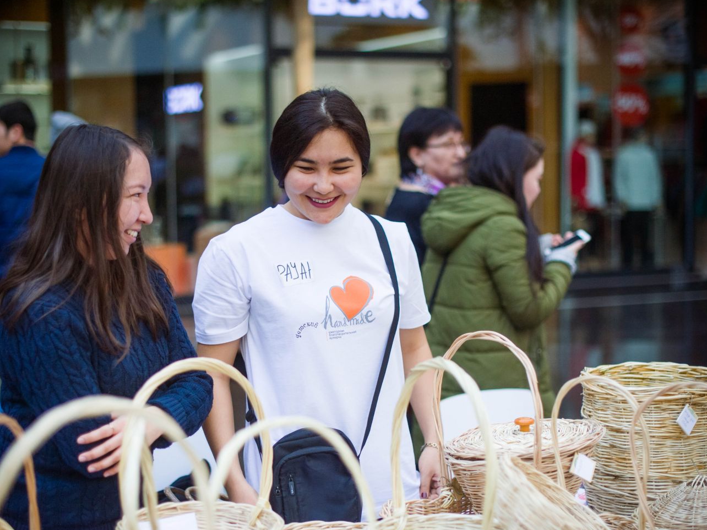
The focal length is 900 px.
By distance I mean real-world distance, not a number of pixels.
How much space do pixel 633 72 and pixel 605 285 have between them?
9.01 feet

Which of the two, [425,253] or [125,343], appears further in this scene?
[425,253]

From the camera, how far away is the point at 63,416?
1035 millimetres

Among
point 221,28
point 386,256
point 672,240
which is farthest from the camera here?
point 672,240

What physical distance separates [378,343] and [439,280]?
1.27m

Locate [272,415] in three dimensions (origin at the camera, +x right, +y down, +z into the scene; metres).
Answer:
(-0.19, 0.35, 2.08)

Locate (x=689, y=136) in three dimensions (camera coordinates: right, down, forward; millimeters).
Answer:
(4077, -1558, 11019)

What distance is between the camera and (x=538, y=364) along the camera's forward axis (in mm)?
3385

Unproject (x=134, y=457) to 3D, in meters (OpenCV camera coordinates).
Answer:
(-0.29, 0.25, 1.17)

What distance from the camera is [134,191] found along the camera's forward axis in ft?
6.16

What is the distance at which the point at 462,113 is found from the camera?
1084cm

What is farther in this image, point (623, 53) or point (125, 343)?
point (623, 53)

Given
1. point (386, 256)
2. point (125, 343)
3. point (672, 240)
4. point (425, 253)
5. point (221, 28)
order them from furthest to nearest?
point (672, 240)
point (221, 28)
point (425, 253)
point (386, 256)
point (125, 343)

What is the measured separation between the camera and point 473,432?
2.01 meters

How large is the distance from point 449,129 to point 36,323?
2.52m

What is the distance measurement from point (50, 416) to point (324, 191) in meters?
1.08

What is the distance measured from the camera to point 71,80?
31.1 ft

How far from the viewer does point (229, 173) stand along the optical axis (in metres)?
9.87

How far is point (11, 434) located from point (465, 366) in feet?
6.09

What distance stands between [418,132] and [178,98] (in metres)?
6.30

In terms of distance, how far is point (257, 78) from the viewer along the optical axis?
31.1 ft

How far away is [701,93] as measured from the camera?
11.7 m

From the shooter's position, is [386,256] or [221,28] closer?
[386,256]
